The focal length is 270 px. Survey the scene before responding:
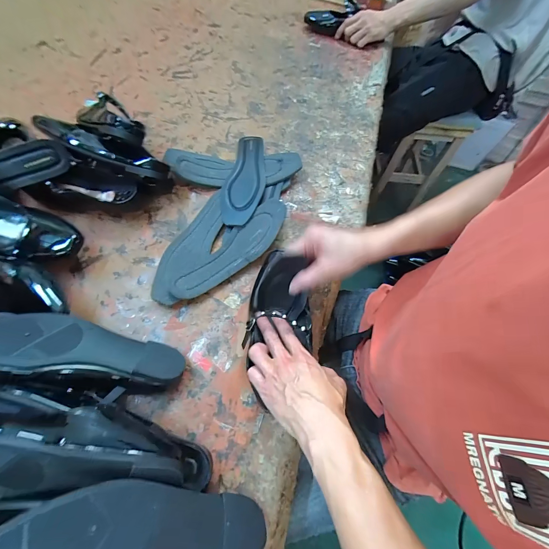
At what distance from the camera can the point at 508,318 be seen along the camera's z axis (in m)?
0.190

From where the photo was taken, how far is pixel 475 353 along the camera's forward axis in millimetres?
215

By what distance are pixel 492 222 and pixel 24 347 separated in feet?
1.671

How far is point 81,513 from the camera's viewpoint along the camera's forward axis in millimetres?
228

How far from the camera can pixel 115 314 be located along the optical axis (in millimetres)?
423

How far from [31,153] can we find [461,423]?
651 millimetres

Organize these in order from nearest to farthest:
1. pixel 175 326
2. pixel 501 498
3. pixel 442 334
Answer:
pixel 501 498, pixel 442 334, pixel 175 326

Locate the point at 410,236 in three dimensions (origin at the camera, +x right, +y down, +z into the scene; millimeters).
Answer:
(187, -52, 374)

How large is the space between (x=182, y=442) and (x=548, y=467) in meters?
0.333

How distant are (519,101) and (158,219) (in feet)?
5.963

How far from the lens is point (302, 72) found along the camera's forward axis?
720 millimetres

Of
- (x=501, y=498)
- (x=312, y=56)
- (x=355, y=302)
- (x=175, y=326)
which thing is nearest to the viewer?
(x=501, y=498)

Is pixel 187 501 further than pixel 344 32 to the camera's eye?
No

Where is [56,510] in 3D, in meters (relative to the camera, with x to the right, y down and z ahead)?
(-0.179, 0.195, 0.224)

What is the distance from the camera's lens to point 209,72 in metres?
0.705

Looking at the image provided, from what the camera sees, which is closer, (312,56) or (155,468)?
(155,468)

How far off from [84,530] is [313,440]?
0.206 metres

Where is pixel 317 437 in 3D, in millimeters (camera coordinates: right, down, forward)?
(45, 167, 280)

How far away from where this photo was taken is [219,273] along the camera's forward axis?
451mm

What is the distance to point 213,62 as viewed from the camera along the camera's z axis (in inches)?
28.53

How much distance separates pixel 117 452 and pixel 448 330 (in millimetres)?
343

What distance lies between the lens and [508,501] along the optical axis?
0.610ft

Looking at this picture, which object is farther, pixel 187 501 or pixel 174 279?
pixel 174 279
